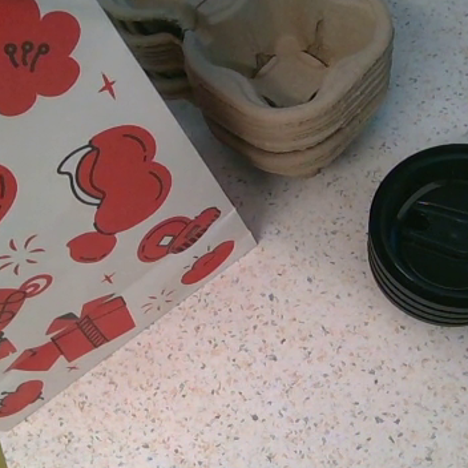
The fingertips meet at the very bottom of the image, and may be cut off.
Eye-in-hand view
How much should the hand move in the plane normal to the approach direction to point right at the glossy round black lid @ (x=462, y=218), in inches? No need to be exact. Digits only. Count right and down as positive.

+4, +1

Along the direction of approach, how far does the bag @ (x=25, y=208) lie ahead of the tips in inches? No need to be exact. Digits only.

5

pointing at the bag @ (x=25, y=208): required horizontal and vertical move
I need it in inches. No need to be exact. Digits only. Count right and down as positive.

-4, +0

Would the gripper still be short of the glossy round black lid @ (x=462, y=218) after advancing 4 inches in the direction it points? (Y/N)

Y

